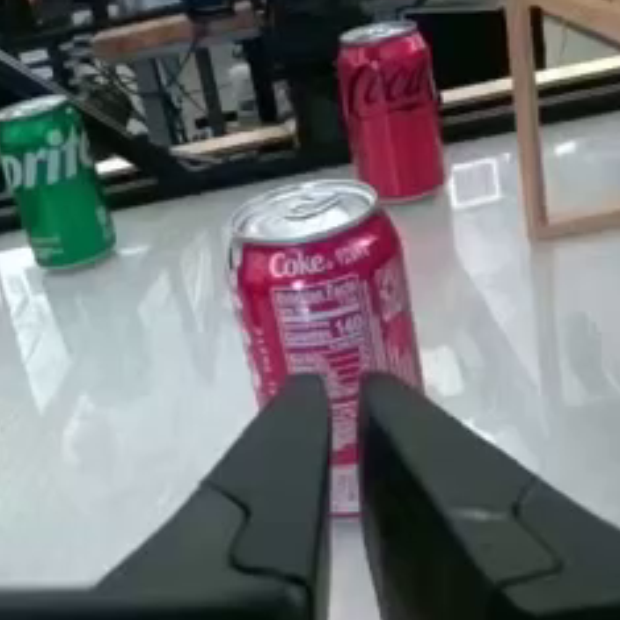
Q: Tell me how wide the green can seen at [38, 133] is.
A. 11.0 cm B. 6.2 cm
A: B
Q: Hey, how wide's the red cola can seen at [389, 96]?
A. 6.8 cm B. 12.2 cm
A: A
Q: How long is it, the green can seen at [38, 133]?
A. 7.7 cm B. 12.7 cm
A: B
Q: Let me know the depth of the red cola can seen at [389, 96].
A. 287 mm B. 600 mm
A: B
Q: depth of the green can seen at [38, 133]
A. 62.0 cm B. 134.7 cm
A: A
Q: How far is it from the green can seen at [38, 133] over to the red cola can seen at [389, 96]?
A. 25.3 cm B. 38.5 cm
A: A
